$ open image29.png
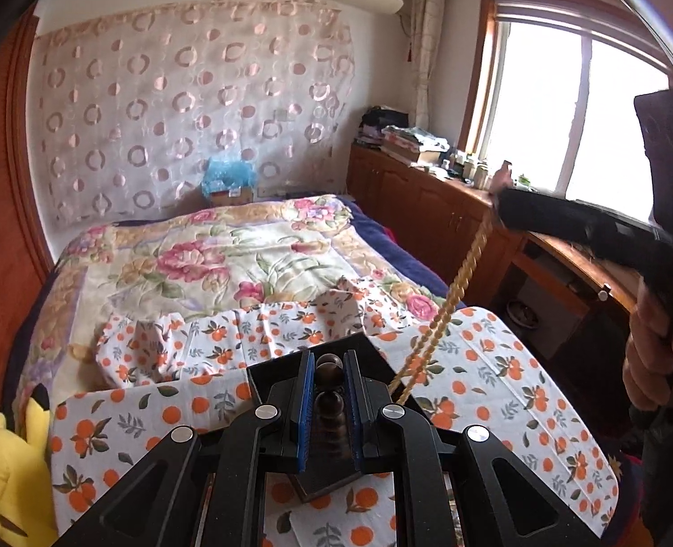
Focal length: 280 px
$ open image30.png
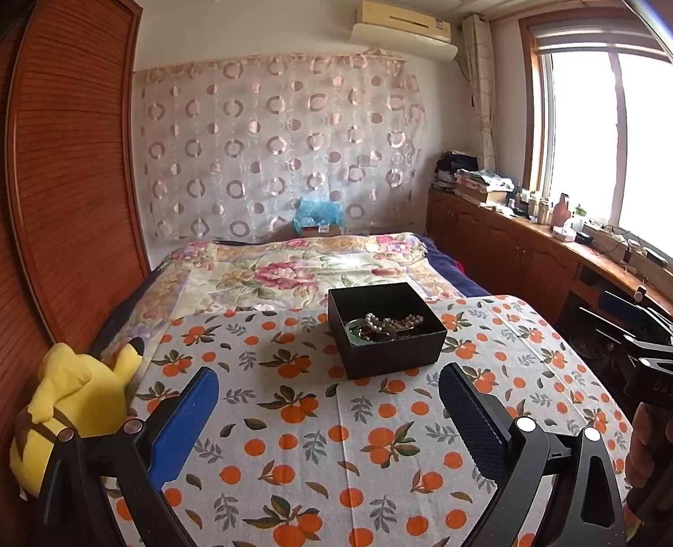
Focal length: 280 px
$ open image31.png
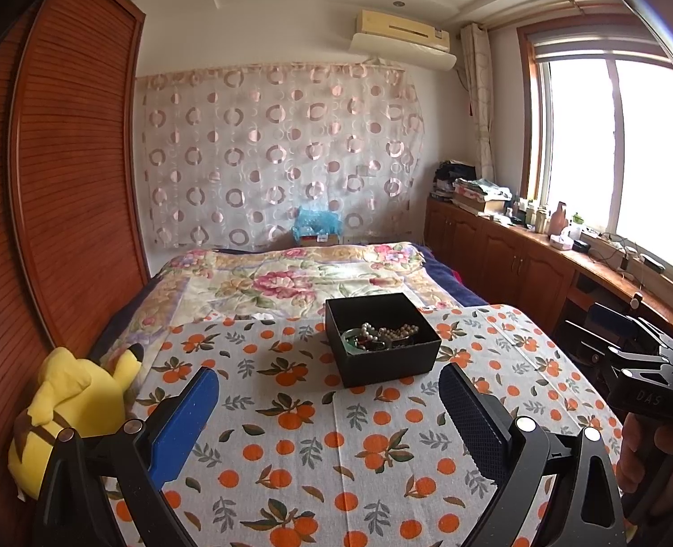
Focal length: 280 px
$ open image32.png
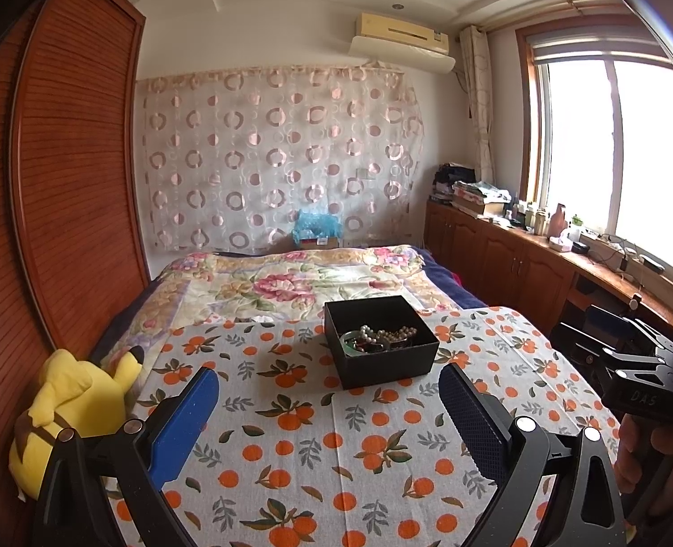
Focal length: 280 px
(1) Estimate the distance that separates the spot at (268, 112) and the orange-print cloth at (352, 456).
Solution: 213.9cm
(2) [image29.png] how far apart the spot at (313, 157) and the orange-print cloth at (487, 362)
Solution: 193.6cm
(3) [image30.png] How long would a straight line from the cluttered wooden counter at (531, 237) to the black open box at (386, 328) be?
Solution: 137.7cm
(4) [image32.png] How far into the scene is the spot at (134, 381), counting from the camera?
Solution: 50.8cm
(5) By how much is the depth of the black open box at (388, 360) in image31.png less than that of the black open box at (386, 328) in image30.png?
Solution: 5.8cm
